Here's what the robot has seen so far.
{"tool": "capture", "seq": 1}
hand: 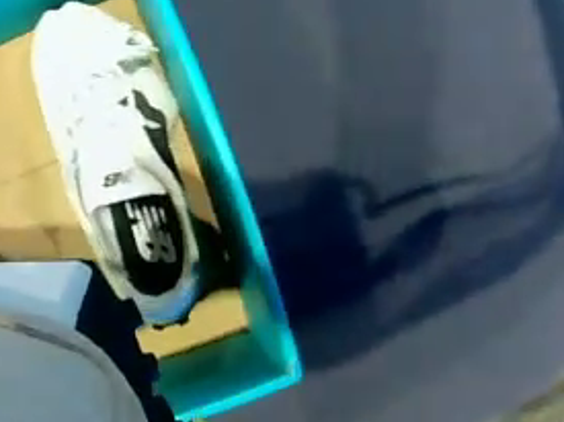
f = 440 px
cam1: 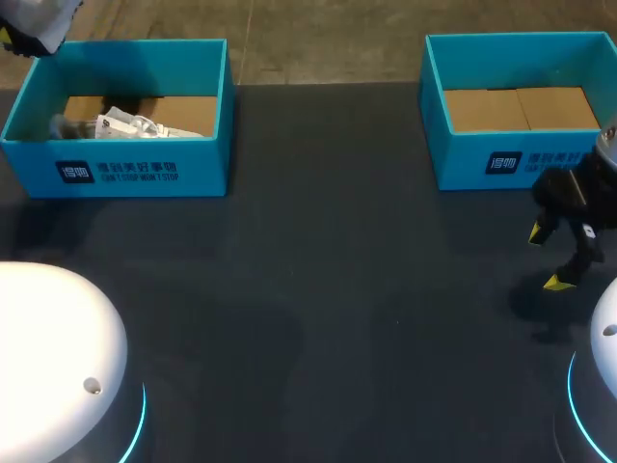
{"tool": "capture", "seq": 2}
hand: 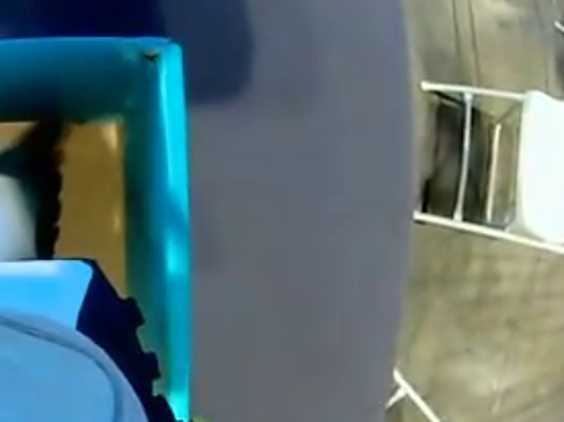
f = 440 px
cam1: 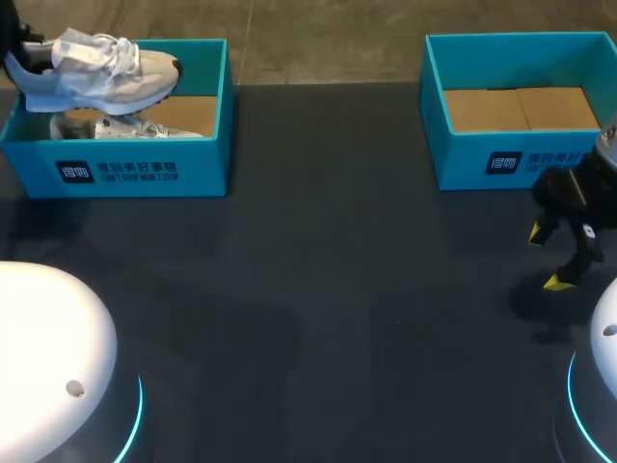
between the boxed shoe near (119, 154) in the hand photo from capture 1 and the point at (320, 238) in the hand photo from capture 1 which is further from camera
The point at (320, 238) in the hand photo from capture 1.
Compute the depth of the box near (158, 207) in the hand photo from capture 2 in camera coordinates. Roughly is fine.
Approximately 0.15 m.
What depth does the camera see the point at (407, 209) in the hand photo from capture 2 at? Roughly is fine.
Approximately 0.37 m.
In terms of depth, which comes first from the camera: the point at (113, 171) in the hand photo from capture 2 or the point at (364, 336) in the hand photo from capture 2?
The point at (113, 171) in the hand photo from capture 2.
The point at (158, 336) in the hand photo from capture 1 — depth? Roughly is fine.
Approximately 0.38 m.
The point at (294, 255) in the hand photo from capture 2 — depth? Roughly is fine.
Approximately 0.32 m.
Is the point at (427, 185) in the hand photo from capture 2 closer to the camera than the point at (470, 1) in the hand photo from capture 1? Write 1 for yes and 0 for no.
0
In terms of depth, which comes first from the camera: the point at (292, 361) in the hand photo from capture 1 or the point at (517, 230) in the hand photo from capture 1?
The point at (292, 361) in the hand photo from capture 1.
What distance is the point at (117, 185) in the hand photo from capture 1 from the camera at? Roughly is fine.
Approximately 0.27 m.
